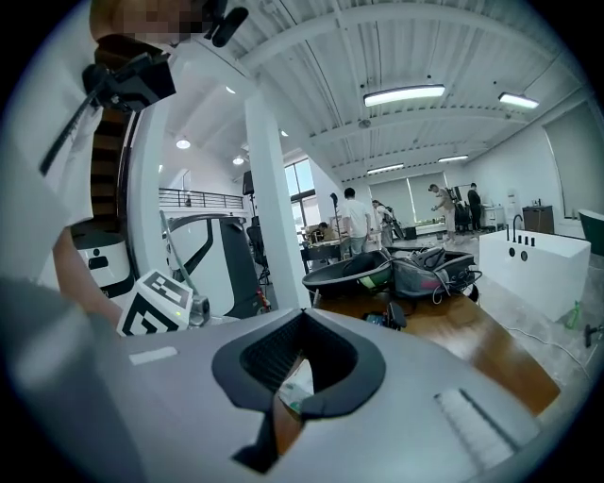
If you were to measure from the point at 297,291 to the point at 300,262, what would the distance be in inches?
10.18

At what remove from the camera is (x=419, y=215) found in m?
3.845

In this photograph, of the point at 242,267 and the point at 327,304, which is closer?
the point at 327,304

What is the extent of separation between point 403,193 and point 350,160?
2.055 metres

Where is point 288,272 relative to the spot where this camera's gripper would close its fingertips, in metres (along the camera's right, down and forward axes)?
(-0.118, 0.213, 1.048)

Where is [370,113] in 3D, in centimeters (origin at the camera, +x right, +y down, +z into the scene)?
(116.0, -219.3, 185.2)

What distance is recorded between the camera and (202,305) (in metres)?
0.138

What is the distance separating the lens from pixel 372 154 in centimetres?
339.1

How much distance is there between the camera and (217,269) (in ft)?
3.310

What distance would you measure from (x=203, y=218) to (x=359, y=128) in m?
2.800

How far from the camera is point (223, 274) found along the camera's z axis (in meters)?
1.036

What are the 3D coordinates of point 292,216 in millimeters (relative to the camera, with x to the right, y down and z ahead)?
(-103, -212, 1271)

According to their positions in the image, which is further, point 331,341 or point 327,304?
point 327,304

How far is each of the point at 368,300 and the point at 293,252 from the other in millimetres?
766

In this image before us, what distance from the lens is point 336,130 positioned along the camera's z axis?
227.2 centimetres

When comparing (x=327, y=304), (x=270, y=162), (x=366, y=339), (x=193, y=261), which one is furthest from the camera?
(x=270, y=162)

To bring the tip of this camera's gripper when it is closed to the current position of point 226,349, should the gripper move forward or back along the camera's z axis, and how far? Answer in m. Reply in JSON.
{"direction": "back", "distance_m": 0.056}

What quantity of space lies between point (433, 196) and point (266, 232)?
205.68 inches

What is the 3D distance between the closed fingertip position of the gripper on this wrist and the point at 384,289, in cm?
56.1

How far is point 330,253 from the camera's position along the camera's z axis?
5.100ft

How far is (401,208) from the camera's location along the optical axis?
4086mm

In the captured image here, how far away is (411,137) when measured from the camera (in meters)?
2.428

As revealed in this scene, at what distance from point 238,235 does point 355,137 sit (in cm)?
313.1

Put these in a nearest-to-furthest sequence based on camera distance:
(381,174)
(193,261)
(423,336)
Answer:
(423,336) → (193,261) → (381,174)

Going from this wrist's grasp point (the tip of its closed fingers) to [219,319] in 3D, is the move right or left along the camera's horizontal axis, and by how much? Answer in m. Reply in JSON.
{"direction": "left", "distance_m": 0.116}

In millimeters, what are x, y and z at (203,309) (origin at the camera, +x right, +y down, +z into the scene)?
(-118, 83, 138)

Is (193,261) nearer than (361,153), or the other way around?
(193,261)
